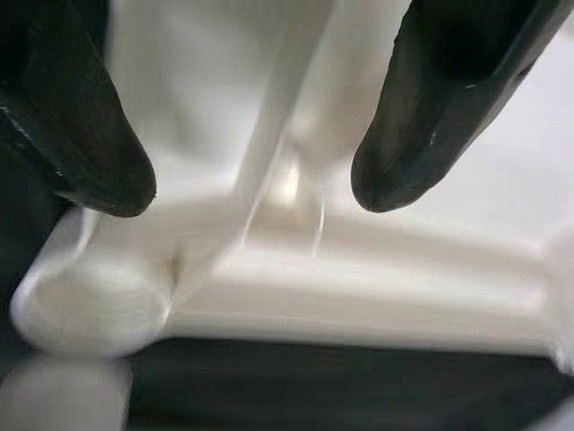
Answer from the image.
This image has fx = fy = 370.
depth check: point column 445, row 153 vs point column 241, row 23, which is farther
Point column 241, row 23

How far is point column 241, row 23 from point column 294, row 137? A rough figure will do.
About 5 centimeters

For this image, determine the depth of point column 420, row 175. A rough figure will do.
About 7 centimeters

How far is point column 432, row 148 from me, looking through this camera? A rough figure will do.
About 6 centimeters

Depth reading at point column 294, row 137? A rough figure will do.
About 16 centimeters

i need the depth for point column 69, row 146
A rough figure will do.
About 7 centimeters

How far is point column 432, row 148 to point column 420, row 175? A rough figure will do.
About 1 centimeter

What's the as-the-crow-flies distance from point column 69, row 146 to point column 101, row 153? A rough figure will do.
About 1 centimeter

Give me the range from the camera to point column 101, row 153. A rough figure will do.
About 7 centimeters

